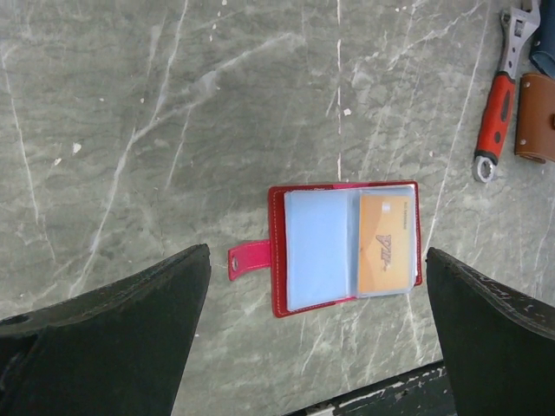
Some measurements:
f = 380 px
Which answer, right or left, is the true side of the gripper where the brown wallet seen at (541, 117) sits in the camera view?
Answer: right
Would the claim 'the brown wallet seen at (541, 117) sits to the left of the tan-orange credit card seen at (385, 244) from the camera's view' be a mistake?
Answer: yes
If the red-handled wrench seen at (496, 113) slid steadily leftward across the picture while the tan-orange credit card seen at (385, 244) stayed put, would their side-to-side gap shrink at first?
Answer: yes
